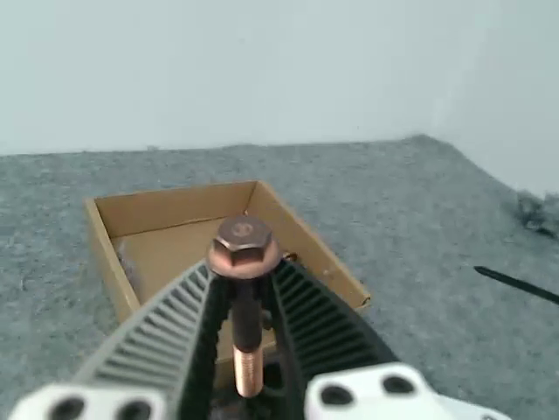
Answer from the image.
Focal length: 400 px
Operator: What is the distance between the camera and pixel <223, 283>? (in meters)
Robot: 0.119
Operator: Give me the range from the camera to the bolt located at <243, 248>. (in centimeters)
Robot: 11.6
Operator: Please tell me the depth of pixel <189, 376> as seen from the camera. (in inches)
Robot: 3.3
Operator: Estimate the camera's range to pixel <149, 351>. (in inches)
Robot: 3.5
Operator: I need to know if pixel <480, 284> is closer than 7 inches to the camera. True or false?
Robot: False.
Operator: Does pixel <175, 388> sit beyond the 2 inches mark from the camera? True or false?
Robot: True.
